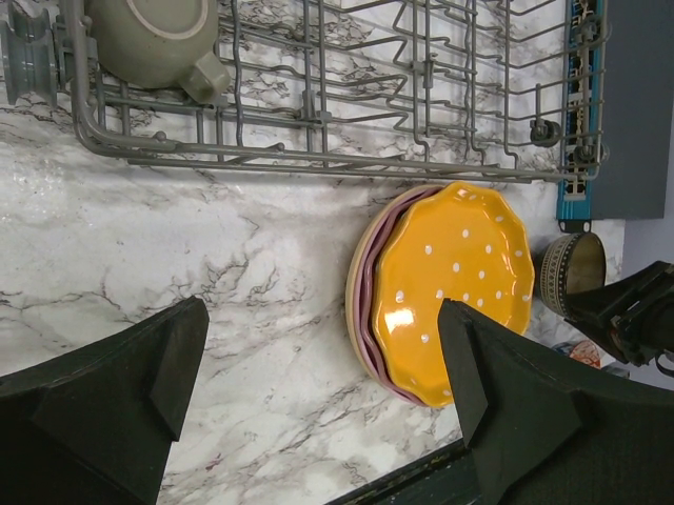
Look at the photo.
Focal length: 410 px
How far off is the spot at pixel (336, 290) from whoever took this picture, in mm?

355mm

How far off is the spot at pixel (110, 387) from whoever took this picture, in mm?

90mm

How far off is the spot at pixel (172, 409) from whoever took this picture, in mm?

123mm

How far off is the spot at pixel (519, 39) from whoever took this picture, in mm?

485mm

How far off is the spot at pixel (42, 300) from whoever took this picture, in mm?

232mm

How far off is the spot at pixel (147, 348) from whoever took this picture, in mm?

107mm

